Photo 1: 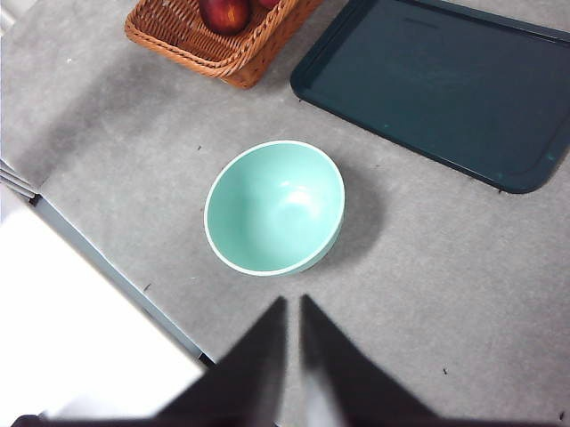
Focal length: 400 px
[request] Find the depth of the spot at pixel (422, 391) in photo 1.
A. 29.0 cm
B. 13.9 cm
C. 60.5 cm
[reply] A
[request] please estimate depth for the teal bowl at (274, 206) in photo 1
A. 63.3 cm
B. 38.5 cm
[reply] B
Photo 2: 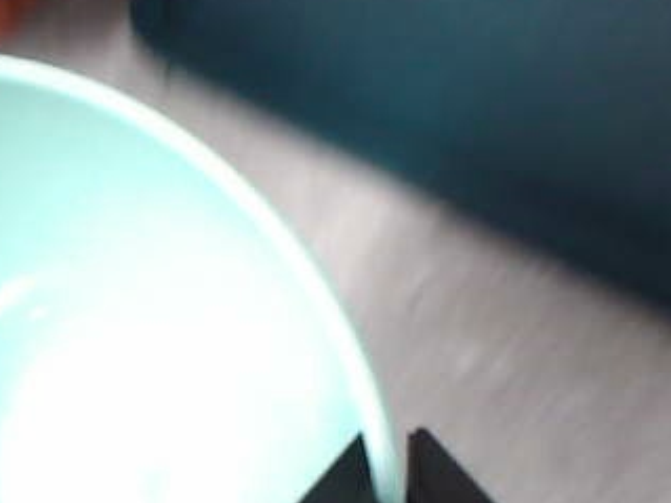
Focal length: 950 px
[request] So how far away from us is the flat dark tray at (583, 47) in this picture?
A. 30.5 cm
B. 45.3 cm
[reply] A
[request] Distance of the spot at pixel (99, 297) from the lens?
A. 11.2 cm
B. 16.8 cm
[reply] B
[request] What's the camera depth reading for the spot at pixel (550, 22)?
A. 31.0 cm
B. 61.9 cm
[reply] A
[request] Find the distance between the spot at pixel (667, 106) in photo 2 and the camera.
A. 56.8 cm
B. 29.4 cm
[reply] B
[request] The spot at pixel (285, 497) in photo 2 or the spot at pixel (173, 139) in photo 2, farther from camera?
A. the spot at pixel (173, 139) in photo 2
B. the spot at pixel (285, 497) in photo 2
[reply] B
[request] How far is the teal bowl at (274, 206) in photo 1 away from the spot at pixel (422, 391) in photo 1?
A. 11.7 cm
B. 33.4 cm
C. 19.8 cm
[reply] C
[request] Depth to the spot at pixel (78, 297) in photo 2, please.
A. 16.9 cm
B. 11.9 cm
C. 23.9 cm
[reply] A
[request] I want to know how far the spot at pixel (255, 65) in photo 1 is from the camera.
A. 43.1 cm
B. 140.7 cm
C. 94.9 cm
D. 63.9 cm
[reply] A
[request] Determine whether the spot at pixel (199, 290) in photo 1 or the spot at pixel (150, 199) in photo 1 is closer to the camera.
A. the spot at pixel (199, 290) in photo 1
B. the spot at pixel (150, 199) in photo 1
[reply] A
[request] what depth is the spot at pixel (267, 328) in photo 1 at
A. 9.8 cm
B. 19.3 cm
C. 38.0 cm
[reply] A
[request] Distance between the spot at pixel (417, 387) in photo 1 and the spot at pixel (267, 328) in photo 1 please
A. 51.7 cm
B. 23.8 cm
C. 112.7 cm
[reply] B
